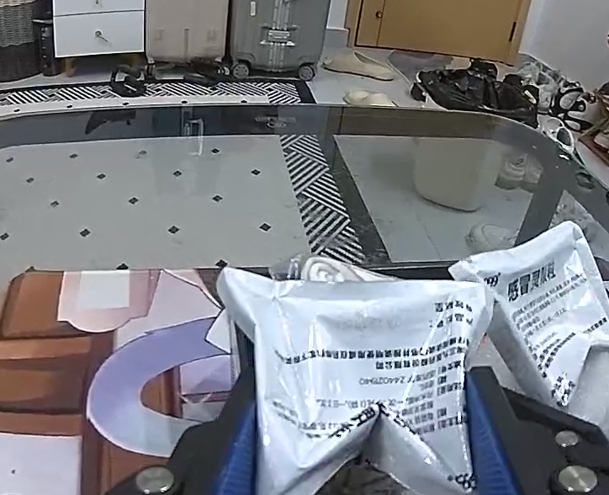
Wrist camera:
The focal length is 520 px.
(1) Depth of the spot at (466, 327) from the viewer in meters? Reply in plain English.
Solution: Somewhere near 0.129 m.
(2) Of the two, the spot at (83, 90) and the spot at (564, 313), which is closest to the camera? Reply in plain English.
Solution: Should be the spot at (564, 313).
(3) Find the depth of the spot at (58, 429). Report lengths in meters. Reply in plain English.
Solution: Close to 0.217 m.
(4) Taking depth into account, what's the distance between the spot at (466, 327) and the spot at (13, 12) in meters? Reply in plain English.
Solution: Just about 2.015 m.
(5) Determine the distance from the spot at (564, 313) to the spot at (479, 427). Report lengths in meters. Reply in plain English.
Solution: 0.094 m
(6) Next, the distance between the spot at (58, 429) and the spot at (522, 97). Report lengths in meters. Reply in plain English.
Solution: It's about 1.204 m.
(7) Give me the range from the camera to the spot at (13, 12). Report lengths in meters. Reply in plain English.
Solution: Maybe 1.543 m.
